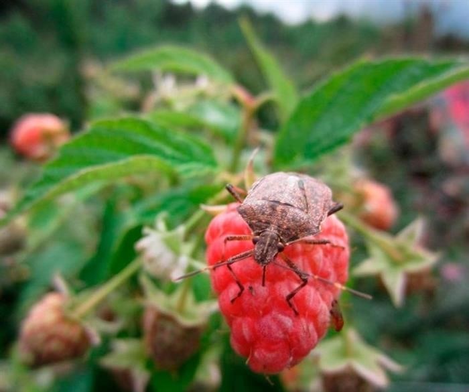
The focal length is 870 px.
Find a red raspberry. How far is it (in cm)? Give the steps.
Pixel: (269, 301)
Edges: (234, 204), (287, 367)
Size in pixels = √((287 - 234)² + (367 - 204)²) = 171 px
Physical size ≈ 2.2 cm
Distance from the camera = focal length · physical size / size in pixels = 870 · 2.2 / 171 = 11.2 cm
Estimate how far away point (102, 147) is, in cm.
14.2
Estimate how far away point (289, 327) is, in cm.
10.9
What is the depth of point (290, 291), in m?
0.11
